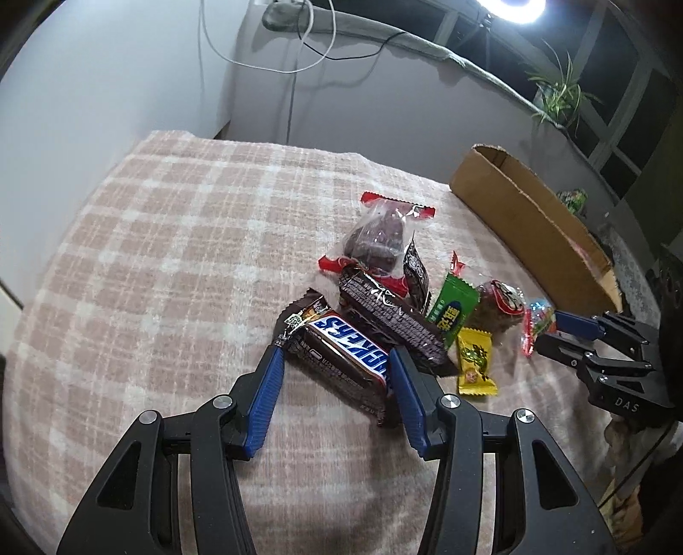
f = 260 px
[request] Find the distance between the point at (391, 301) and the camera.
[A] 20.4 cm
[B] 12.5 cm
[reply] [B]
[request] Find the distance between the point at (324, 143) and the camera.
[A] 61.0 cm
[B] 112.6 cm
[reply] [A]
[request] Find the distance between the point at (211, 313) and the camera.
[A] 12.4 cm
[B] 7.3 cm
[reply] [A]
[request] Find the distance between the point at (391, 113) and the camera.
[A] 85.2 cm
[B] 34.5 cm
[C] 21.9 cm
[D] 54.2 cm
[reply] [D]
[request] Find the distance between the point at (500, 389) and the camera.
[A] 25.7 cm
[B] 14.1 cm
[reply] [B]
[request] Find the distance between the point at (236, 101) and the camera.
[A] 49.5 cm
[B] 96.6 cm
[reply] [A]
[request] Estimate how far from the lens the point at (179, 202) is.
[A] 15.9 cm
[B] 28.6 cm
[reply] [A]
